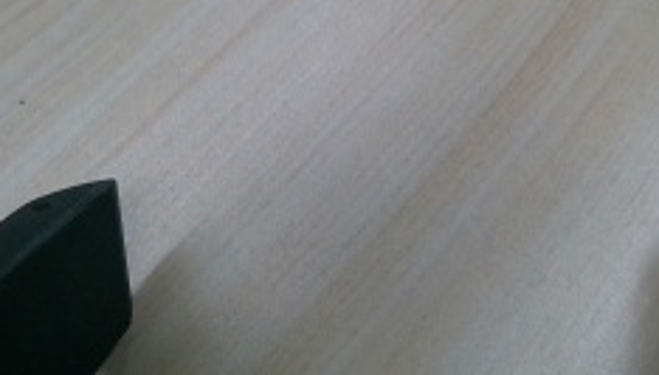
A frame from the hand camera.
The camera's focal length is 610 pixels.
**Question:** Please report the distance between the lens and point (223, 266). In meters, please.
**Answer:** Around 0.106 metres

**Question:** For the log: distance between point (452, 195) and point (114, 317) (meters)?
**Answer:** Around 0.058 metres

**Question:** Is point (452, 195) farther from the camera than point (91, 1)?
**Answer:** No

